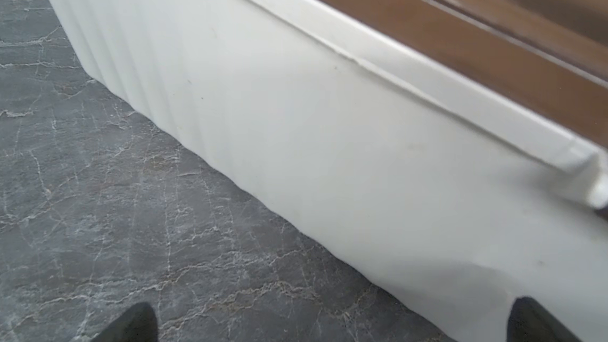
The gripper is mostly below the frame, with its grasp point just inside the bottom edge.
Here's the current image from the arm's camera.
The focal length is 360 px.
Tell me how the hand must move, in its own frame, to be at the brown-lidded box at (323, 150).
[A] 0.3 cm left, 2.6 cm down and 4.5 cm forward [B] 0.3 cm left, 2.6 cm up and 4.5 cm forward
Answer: B
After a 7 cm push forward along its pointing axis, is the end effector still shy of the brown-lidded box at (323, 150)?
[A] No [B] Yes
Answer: A
